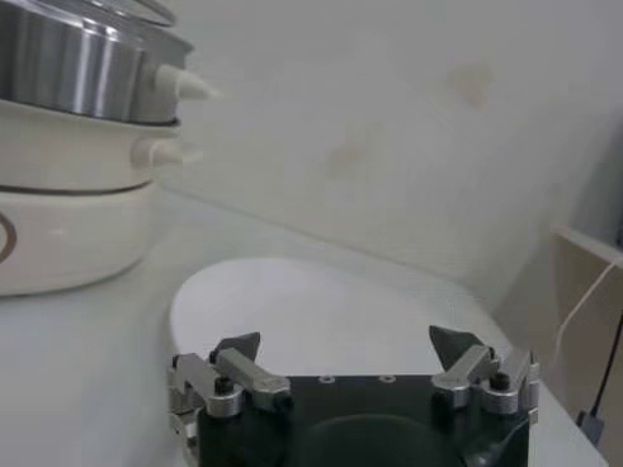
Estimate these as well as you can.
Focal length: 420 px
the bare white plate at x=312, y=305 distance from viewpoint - 45.9 centimeters
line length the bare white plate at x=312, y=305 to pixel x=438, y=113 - 40.6 centimeters
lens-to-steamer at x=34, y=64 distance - 26.8 centimeters
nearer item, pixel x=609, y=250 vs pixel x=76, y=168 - Pixel x=76, y=168
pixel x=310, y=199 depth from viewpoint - 71.1 centimeters
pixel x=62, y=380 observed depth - 26.9 centimeters
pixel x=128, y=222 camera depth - 37.8 centimeters
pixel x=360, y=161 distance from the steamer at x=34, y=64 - 49.9 centimeters
